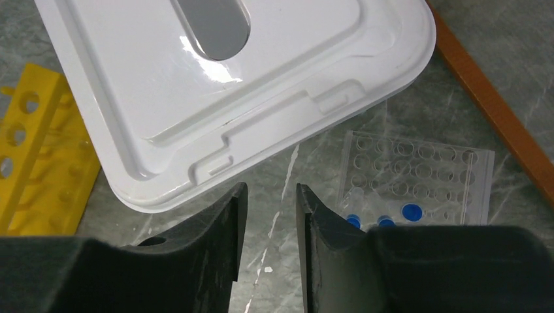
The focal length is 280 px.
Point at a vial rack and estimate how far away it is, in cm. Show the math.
Pixel: (436, 171)
Edge pixels: (341, 178), (489, 196)
Span in pixels = sqrt((489 - 341)**2 + (196 - 178)**2) = 149 px
True span ~ 14.2 cm
Distance from the camera = focal length * true span / span in pixels = 280 * 14.2 / 149 = 26.7 cm
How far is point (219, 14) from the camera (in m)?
0.169
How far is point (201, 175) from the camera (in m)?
0.165
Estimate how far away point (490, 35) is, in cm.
29.4
